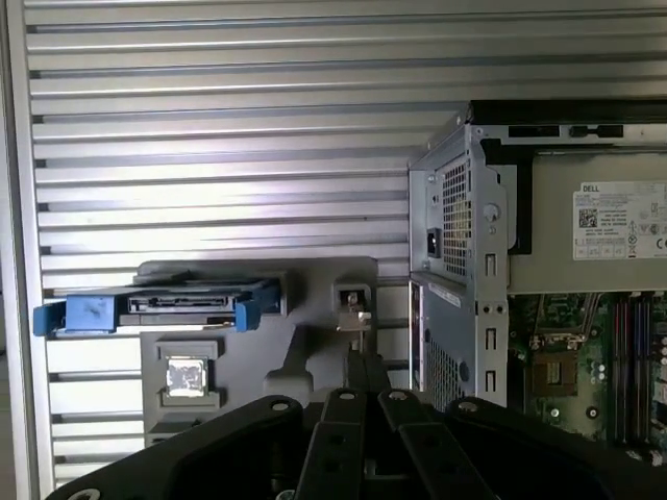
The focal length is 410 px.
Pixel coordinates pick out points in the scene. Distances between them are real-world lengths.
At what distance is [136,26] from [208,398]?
0.341m

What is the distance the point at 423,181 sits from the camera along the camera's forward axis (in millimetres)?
364

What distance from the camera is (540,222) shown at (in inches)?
8.79

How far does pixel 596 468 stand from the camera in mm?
83

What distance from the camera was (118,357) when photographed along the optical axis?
382 millimetres

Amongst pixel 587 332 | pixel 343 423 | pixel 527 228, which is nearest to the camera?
pixel 343 423

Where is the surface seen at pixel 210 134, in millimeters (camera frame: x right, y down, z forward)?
(-113, -109, 373)

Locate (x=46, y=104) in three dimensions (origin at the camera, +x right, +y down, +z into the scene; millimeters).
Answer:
(-262, -137, 370)

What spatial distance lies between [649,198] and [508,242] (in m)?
0.089

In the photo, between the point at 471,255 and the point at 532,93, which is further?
the point at 532,93

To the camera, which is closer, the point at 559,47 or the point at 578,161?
the point at 578,161

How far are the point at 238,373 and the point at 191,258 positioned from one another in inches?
4.47

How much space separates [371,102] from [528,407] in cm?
31.3

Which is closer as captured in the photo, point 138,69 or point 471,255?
point 471,255

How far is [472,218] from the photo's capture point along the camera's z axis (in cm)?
21.1

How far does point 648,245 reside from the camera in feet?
0.738

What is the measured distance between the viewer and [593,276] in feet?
0.740

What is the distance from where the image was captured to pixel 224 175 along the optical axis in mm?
375

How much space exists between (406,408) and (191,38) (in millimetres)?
380

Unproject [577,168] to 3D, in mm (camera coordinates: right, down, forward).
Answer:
(133, -47, 223)

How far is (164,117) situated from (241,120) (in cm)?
7.0

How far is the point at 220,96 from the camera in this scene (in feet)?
1.217

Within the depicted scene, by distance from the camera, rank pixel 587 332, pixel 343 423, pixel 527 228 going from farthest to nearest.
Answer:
pixel 587 332
pixel 527 228
pixel 343 423
